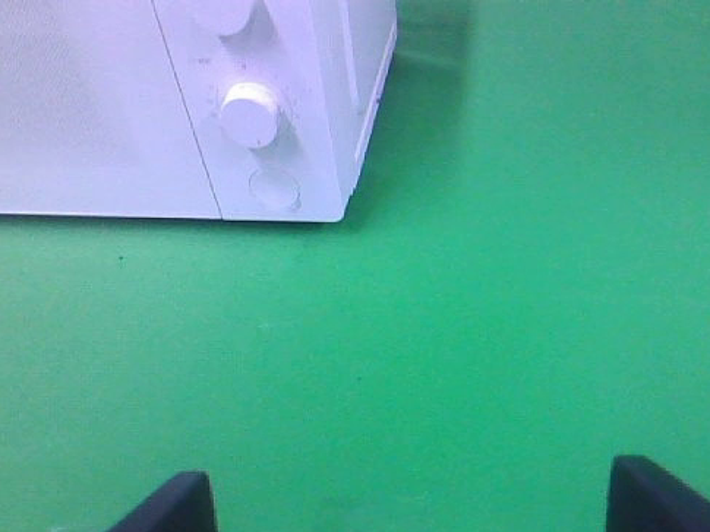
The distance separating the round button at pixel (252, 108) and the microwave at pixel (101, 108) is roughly 4.4 inches.
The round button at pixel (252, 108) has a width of 1.5 inches.
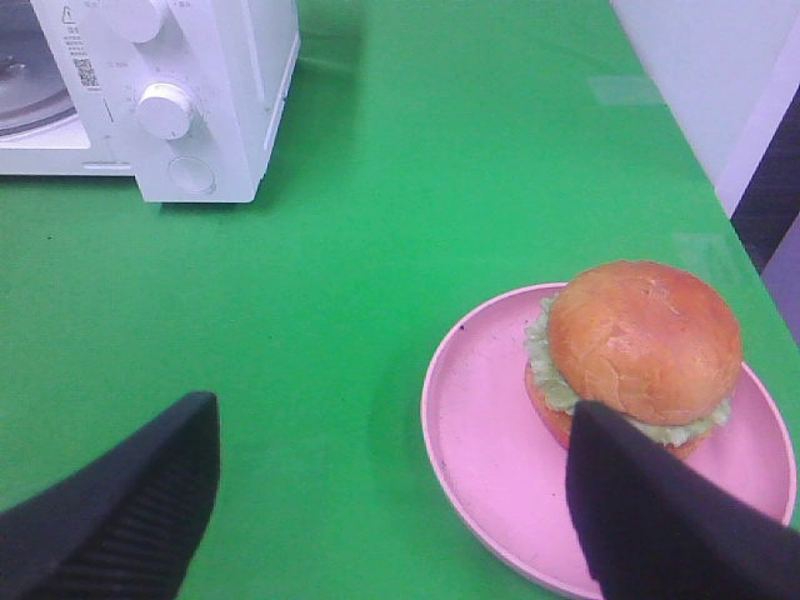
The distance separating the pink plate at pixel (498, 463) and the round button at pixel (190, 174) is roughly 12.6 inches.
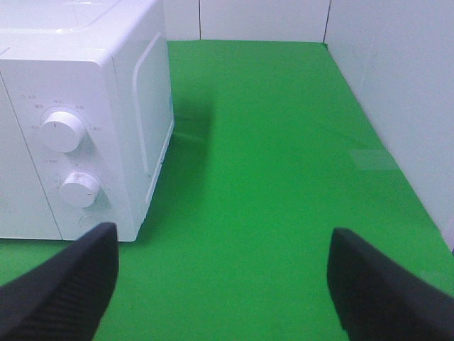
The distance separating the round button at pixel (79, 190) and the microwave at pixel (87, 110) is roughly 3.5 inches.
